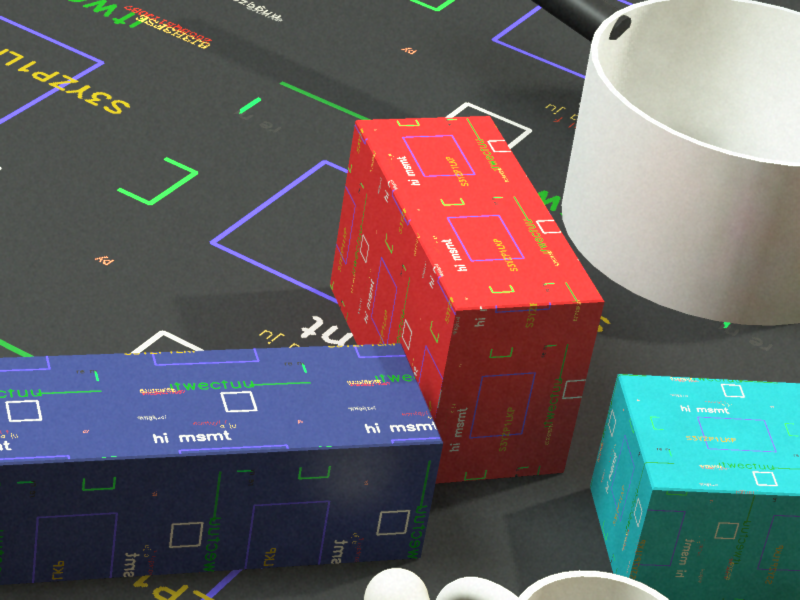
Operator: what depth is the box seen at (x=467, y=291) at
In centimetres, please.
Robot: ~96.5 cm
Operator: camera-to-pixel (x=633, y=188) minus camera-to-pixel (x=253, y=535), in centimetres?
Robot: ~19.5 cm
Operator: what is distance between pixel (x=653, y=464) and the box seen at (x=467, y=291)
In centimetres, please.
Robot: ~10.6 cm
